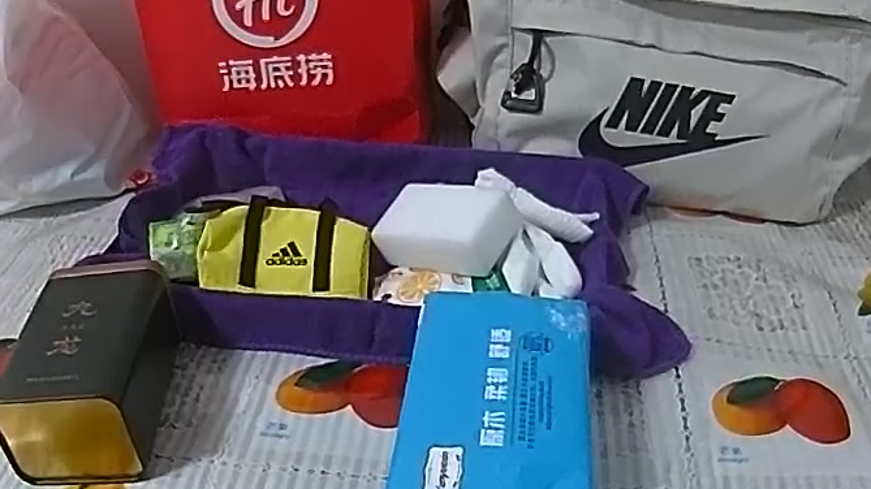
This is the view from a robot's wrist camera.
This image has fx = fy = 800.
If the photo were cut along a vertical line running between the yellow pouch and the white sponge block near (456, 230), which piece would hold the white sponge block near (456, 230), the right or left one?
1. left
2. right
2
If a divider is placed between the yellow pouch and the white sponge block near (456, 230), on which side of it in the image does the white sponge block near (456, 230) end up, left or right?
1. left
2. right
2
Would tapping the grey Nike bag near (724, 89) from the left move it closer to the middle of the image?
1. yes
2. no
2
